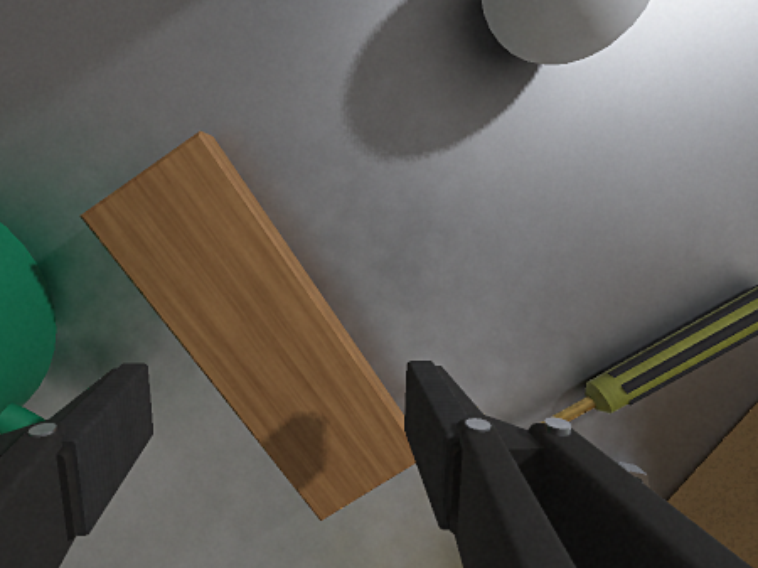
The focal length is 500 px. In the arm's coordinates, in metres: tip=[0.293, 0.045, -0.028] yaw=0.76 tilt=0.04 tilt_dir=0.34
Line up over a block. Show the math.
Block: at (255, 322)
Spot straight below the gripper: (281, 365)
Offset right in the image ≈ -0.008 m
Offset up in the image ≈ 0.015 m
Image right, in the arm's axes = (cos(yaw), sin(yaw)) = (cos(0.76), sin(0.76)) = (0.725, 0.689)
Image up, in the arm's axes = (-sin(yaw), cos(yaw)) = (-0.689, 0.725)
Move = offset right * image right + offset up * image up = -0.008 * (0.725, 0.689) + 0.015 * (-0.689, 0.725) = (-0.016, 0.005) m
Goal = tip + move = (0.293, 0.045) + (-0.016, 0.005) = (0.277, 0.050) m
Distance to move = sqrt((-0.016)^2 + 0.005^2) = 0.017 m
Already lined up (within 0.02 m)? 0.017 < 0.02, so yes
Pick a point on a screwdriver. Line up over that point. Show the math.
Screwdriver: at (671, 358)
Spot straight below the gripper: (281, 365)
Offset right in the image ≈ 0.136 m
Offset up in the image ≈ -0.005 m
Image right, in the arm's axes = (cos(yaw), sin(yaw)) = (cos(0.76), sin(0.76)) = (0.725, 0.689)
Image up, in the arm's axes = (-sin(yaw), cos(yaw)) = (-0.689, 0.725)
Move = offset right * image right + offset up * image up = 0.136 * (0.725, 0.689) + (-0.005) * (-0.689, 0.725) = (0.102, 0.090) m
Goal = tip + move = (0.293, 0.045) + (0.102, 0.090) = (0.395, 0.135) m
Distance to move = sqrt(0.102^2 + 0.090^2) = 0.136 m
Already lined up (within 0.02 m)? 0.136 >= 0.02, so no
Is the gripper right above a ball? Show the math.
Ball: at (563, 10)
Spot straight below the gripper: (281, 365)
Offset right in the image ≈ 0.071 m
Offset up in the image ≈ 0.097 m
Image right, in the arm's axes = (cos(yaw), sin(yaw)) = (cos(0.76), sin(0.76)) = (0.725, 0.689)
Image up, in the arm's axes = (-sin(yaw), cos(yaw)) = (-0.689, 0.725)
Move = offset right * image right + offset up * image up = 0.071 * (0.725, 0.689) + 0.097 * (-0.689, 0.725) = (-0.015, 0.119) m
Goal = tip + move = (0.293, 0.045) + (-0.015, 0.119) = (0.278, 0.164) m
Distance to move = sqrt((-0.015)^2 + 0.119^2) = 0.120 m
Lined up (within 0.02 m)? 0.120 >= 0.02, so no
